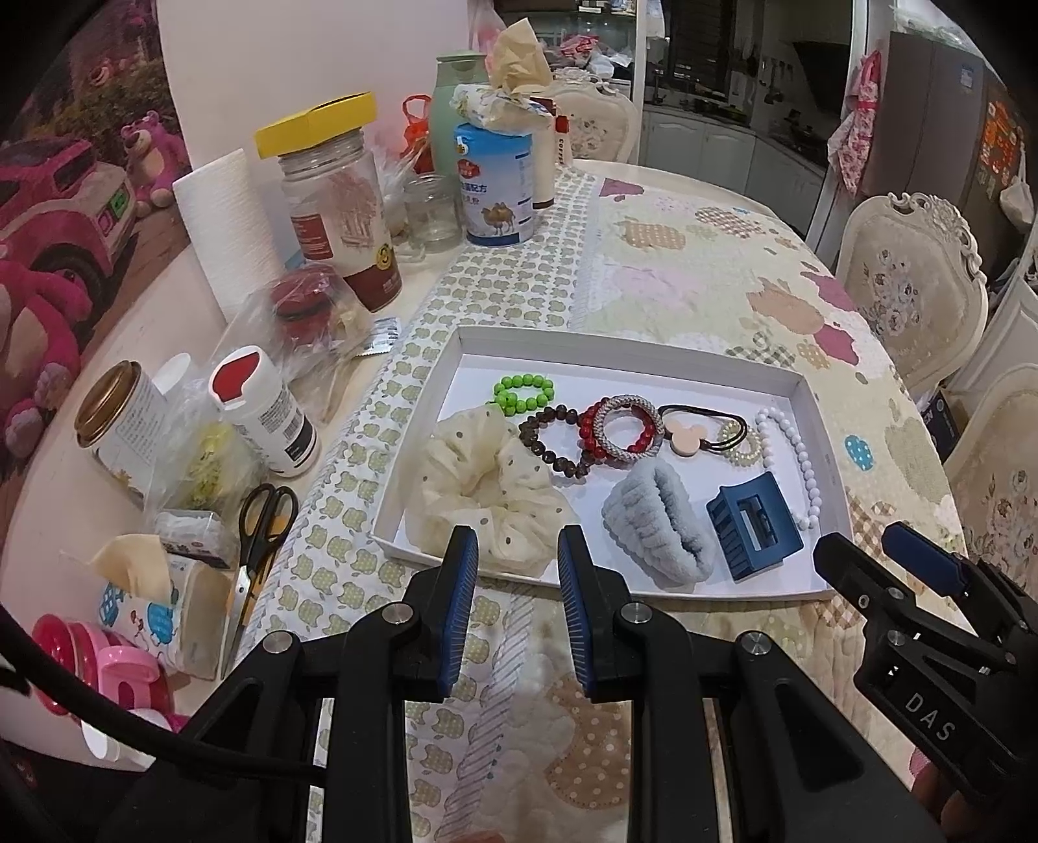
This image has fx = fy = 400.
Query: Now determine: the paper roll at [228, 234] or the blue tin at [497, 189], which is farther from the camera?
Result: Of the paper roll at [228, 234] and the blue tin at [497, 189], the one sitting further away is the blue tin.
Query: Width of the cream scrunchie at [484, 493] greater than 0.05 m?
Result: Yes.
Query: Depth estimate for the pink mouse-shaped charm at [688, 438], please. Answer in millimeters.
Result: From the lens, the pink mouse-shaped charm at [688, 438] is about 297 mm away.
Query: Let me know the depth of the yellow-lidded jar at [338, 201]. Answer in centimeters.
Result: The yellow-lidded jar at [338, 201] sits 31.6 cm from the camera.
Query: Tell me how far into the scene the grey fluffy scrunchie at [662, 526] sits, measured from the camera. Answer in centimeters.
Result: From the lens, the grey fluffy scrunchie at [662, 526] is about 21.5 cm away.
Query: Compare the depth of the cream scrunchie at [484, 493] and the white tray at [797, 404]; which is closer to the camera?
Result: Comparing the cream scrunchie at [484, 493] with the white tray at [797, 404], the nearer to the camera is the cream scrunchie.
